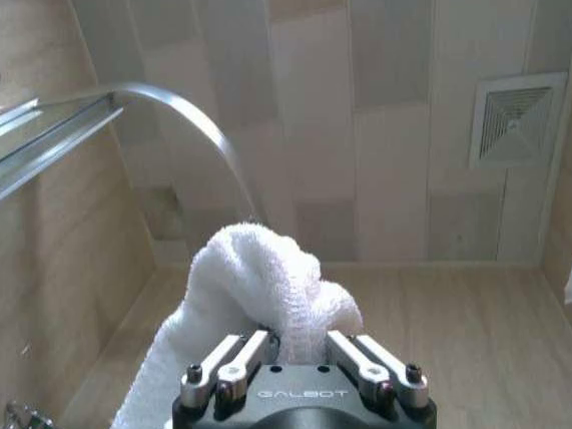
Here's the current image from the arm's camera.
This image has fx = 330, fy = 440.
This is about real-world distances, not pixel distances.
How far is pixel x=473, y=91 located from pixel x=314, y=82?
2.0 feet.
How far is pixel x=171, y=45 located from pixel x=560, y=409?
5.9 feet.
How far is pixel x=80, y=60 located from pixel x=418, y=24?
5.1 feet.
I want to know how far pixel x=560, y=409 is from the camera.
3.5 feet.
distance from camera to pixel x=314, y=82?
4.6 feet.
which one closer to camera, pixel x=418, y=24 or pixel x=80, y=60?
Pixel x=418, y=24.
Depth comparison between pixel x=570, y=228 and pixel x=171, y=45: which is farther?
Pixel x=171, y=45.
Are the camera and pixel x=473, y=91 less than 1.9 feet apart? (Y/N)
N.
